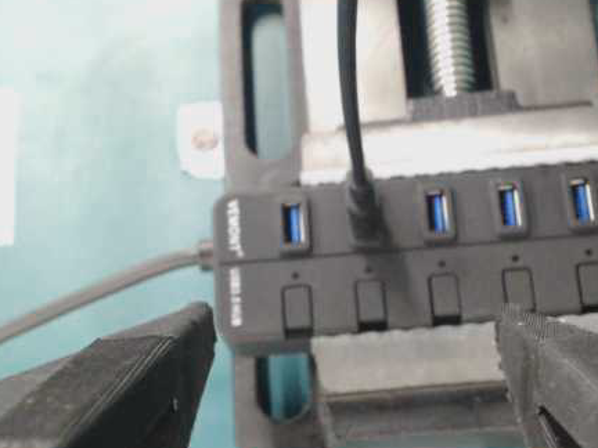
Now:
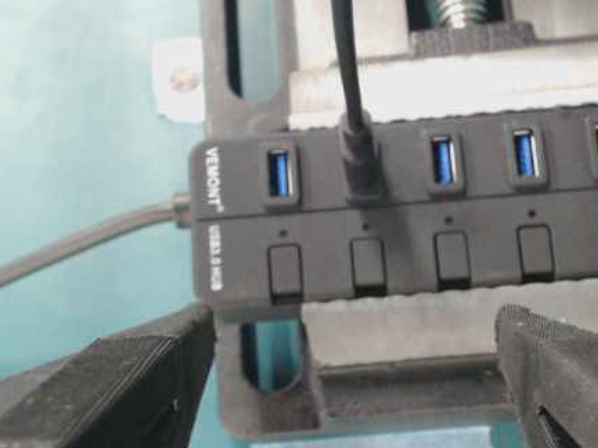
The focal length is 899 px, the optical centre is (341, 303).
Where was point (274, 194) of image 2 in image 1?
[288, 241]
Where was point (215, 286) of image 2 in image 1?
[235, 322]
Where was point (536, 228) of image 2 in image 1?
[519, 271]
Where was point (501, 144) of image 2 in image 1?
[488, 197]
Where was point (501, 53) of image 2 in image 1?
[488, 118]
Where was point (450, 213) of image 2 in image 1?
[443, 258]
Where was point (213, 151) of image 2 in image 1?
[234, 203]
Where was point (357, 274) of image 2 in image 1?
[361, 311]
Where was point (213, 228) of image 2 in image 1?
[234, 271]
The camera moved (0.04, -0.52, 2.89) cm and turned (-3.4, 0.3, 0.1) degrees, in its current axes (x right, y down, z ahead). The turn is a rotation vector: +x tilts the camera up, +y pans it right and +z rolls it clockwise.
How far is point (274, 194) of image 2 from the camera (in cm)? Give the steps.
Same point in image 1: (288, 241)
Lens distortion: small
Corrected for the turn = (288, 241) rotated by (3.4, -0.3, -0.1) degrees = (283, 187)
Parallax in x = 283 − 274 = 9 px, too small to triangulate
Estimated depth ≈ 22.8 cm
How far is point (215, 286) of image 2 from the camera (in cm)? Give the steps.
Same point in image 1: (235, 322)
Lens distortion: small
Corrected for the turn = (235, 322) rotated by (3.4, -0.3, -0.1) degrees = (230, 269)
Parallax in y = 269 − 286 = -17 px
Pixels from centre = 269 − 303 = -34 px
Depth = (focal length × move down − pixels from centre × move ahead) ÷ parallax = (899 × (-0.52) − (-34) × 2.89) ÷ (-17) = (-467.48 − (-98.26)) ÷ (-17) = -369.22 ÷ (-17) = 21.7 cm
